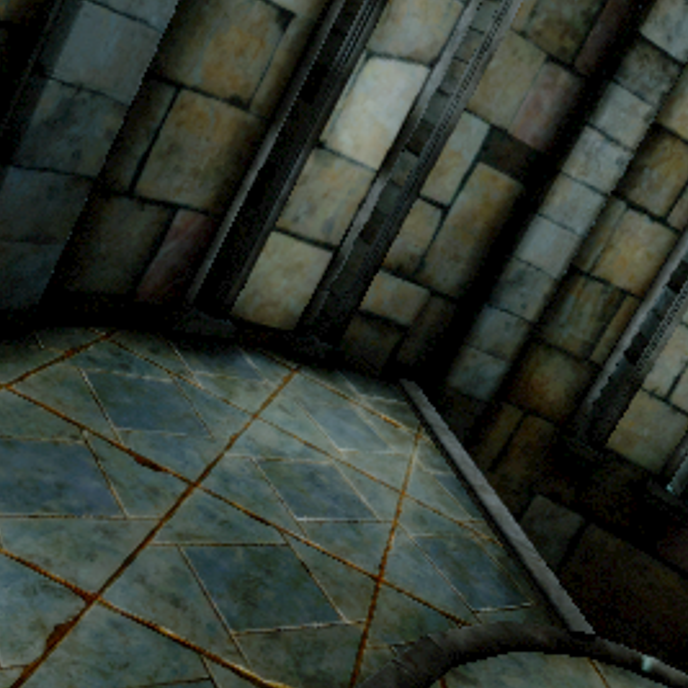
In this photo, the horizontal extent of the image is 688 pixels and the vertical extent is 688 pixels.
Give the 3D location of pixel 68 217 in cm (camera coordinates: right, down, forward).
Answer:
(-127, -62, 418)

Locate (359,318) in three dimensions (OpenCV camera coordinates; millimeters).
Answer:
(148, -200, 6022)

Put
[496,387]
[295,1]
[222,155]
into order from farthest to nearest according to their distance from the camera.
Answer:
[496,387] → [222,155] → [295,1]

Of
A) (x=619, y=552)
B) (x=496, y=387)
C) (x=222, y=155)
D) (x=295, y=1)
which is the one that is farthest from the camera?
(x=619, y=552)

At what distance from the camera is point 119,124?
4.07m

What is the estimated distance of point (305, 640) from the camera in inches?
130

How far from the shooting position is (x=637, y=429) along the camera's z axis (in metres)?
6.66

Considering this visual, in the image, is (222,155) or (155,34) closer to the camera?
(155,34)

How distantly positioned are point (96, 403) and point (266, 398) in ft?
3.82

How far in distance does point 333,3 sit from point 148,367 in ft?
7.47

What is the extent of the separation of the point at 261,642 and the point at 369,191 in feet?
10.3

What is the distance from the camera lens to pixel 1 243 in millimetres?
3981

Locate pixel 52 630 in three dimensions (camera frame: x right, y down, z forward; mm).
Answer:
(-875, 880, 2845)

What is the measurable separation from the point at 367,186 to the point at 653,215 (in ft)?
7.70

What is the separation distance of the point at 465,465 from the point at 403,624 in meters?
1.86

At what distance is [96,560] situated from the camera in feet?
10.6

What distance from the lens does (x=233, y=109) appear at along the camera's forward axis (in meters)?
4.68

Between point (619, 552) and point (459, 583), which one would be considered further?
point (619, 552)

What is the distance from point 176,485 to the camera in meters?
3.87

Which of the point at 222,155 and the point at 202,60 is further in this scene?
the point at 222,155

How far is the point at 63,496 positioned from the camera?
347 centimetres

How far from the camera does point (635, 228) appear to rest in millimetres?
6169

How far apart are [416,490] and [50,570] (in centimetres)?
231
